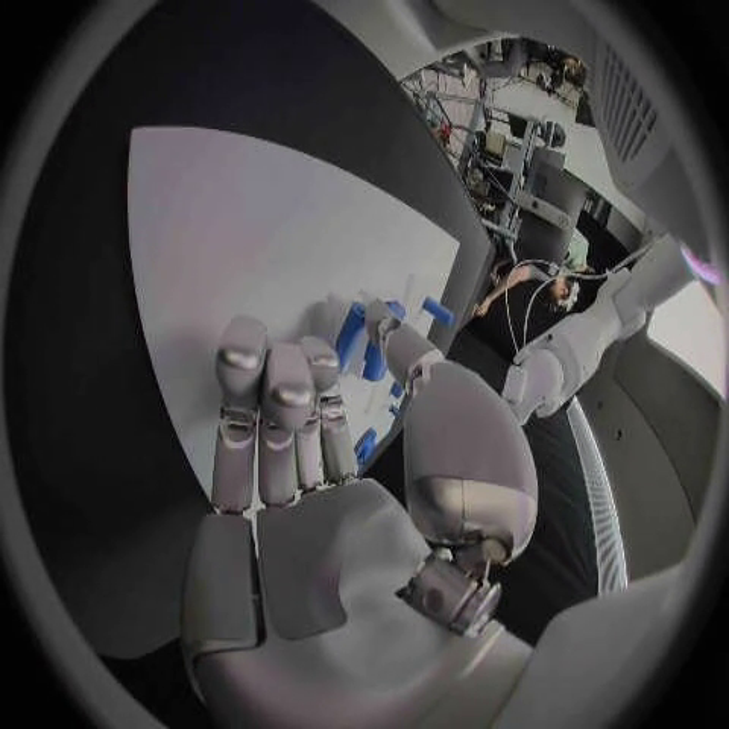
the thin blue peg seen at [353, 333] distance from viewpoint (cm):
15.5
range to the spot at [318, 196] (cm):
9.9
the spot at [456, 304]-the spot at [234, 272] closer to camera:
spot at [234, 272]
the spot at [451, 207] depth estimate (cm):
22.6
